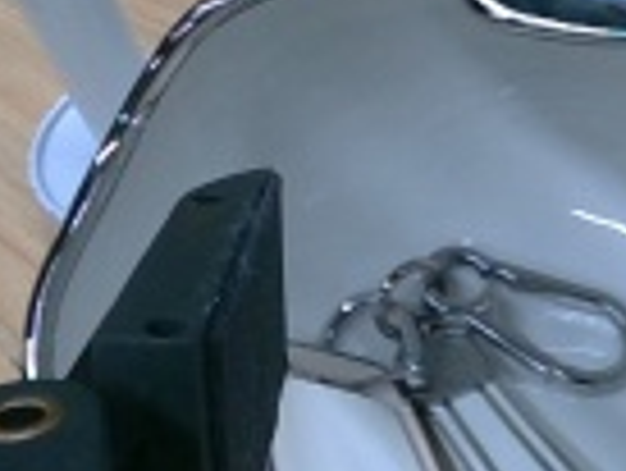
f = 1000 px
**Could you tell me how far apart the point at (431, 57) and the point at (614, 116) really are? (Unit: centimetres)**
3 centimetres

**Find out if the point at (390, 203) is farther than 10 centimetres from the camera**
Yes

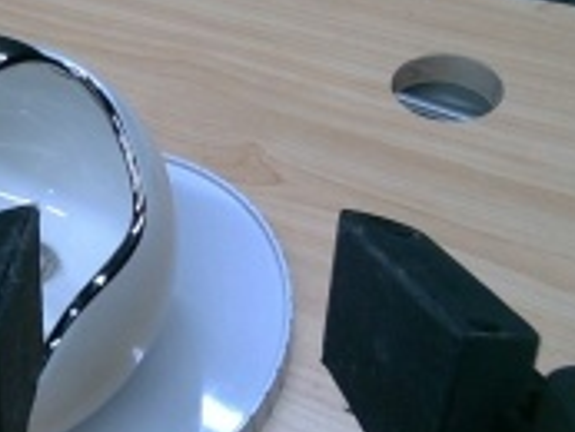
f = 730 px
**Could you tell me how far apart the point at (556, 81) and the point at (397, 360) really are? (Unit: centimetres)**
31 centimetres

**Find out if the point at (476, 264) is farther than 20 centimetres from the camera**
Yes

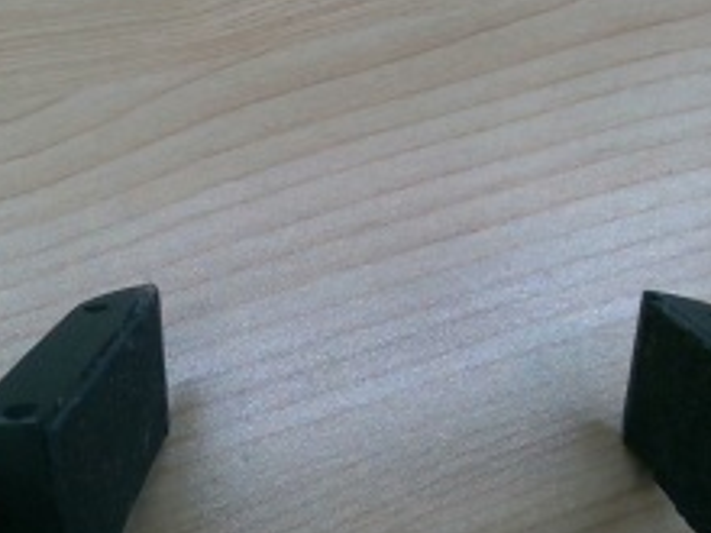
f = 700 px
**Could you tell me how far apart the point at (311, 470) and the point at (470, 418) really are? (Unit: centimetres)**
3 centimetres

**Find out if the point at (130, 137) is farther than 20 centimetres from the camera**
No

